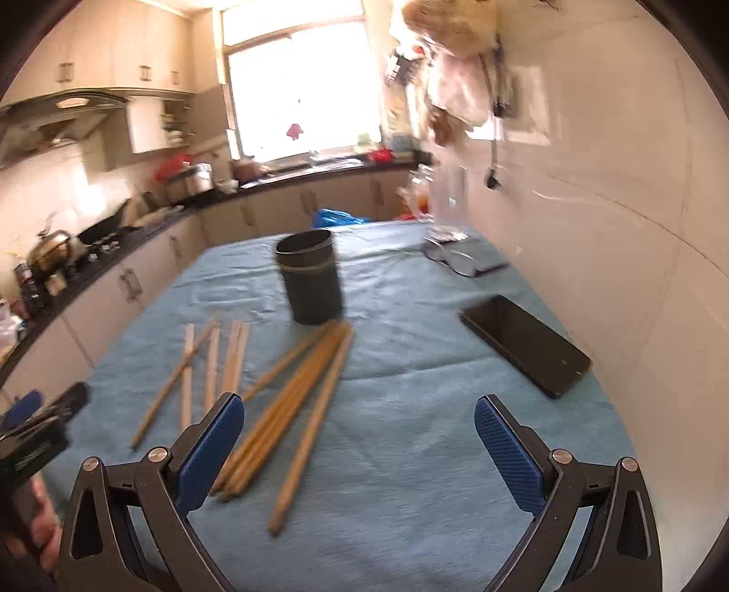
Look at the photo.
### Distance between the black phone at <526, 344> and the spot at <316, 154> please
A rough figure will do.
Approx. 1908 mm.

### What's the as-the-crow-flies distance from the spot at <144, 229> to the spot at <340, 254>? A rough figure will do.
Approx. 1330 mm.

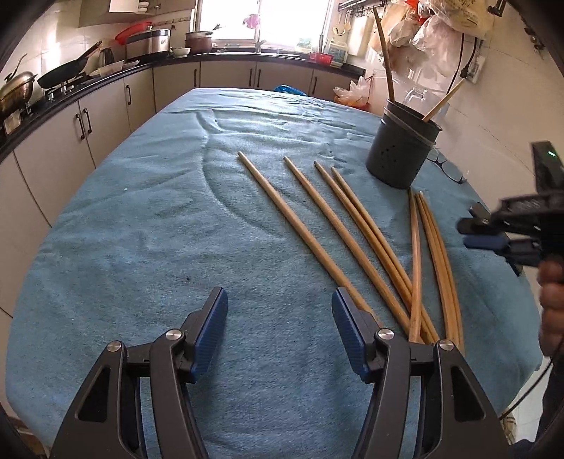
### Distance between the dark utensil cup at <402, 148> and the blue cloth at <141, 247> please
A rough figure will do.
Approx. 284 mm.

### What's the as-the-crow-flies distance from the spot at <142, 349> to the spot at <310, 90>? A rough figure will do.
Approx. 1541 mm.

